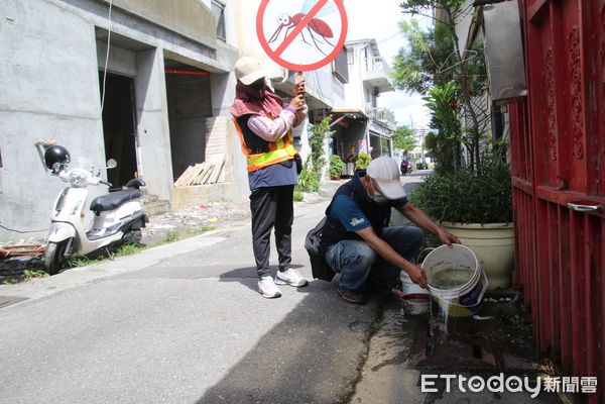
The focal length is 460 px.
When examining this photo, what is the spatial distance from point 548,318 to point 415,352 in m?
0.73

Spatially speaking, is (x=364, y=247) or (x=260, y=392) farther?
(x=364, y=247)

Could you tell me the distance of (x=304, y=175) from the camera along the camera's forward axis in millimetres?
15906

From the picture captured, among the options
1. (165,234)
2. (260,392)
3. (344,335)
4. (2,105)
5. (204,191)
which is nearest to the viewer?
(260,392)

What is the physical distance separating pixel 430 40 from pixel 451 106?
762 cm

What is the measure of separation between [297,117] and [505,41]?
1.66 meters

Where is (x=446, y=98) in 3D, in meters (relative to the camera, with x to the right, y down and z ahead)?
(1.71, -1.23, 5.52)

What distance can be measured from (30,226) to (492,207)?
21.0 ft

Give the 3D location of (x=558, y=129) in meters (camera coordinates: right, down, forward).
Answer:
(1.13, -0.32, 2.04)

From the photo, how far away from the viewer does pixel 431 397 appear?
222 centimetres

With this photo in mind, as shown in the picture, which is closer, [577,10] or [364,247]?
[577,10]

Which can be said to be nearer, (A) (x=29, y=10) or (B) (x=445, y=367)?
(B) (x=445, y=367)

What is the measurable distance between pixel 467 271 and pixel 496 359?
0.79 metres

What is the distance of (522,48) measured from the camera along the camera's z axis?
253cm

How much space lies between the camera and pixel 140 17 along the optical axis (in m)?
9.43

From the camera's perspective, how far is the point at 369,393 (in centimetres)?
231

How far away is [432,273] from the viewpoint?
10.6 ft

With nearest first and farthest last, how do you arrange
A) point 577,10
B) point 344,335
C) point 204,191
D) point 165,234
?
point 577,10 → point 344,335 → point 165,234 → point 204,191

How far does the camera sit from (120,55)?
385 inches

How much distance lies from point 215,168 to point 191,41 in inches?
126

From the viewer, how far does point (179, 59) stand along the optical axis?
11.1m

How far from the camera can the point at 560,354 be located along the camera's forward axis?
2.27 m

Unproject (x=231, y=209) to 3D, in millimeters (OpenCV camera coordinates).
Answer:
(-1752, 186, 11430)
